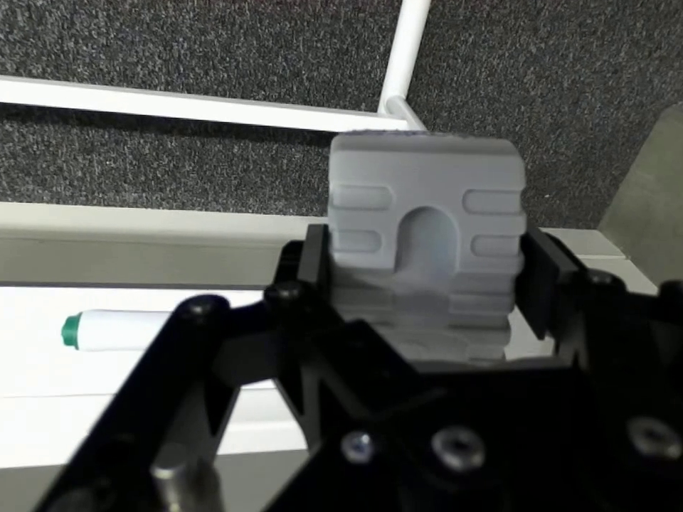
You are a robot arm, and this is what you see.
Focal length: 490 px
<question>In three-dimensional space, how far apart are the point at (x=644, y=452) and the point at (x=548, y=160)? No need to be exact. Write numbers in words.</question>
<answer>one hundred three centimetres</answer>
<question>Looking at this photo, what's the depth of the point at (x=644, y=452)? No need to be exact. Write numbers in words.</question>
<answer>seven centimetres</answer>
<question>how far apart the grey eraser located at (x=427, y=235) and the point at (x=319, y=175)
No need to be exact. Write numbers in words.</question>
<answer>eighty centimetres</answer>
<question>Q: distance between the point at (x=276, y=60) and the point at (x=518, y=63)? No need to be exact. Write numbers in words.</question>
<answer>forty-three centimetres</answer>
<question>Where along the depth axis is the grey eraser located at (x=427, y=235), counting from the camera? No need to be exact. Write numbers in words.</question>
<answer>sixteen centimetres</answer>
